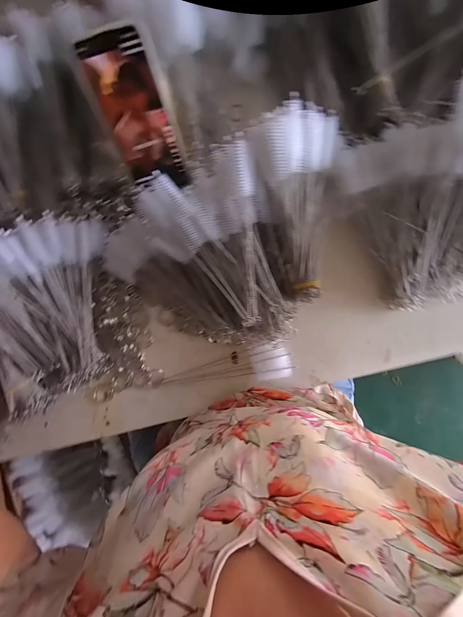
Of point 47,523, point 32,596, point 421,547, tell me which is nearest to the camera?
point 421,547

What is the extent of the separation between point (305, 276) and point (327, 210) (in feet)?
0.314

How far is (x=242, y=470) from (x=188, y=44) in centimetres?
48.7

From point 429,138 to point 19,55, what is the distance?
0.503 meters

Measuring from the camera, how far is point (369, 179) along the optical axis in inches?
12.61

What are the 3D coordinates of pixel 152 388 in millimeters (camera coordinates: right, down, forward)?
(-115, 116, 387)

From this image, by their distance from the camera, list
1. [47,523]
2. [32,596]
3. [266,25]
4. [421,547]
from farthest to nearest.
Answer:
[47,523], [266,25], [32,596], [421,547]

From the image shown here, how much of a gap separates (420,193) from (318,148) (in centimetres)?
13.9

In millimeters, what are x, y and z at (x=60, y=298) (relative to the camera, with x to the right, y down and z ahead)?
(-223, -13, 348)

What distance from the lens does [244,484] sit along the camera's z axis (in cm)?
20.6

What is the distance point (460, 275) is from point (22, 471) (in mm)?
999

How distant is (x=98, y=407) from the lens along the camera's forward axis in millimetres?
388

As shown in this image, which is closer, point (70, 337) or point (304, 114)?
point (304, 114)

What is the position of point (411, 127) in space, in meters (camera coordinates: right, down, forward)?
(0.199, -0.200, 0.294)

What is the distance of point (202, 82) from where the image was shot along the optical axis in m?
0.358

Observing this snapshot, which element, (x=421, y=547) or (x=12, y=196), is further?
(x=12, y=196)

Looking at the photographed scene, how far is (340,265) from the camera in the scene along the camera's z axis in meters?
0.367

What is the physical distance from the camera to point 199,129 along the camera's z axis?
0.358 m

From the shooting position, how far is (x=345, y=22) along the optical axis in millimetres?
323

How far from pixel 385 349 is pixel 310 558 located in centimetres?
29.5

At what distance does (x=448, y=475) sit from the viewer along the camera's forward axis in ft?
0.687

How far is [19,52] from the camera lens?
33.6 centimetres

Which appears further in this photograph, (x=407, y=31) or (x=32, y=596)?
(x=407, y=31)
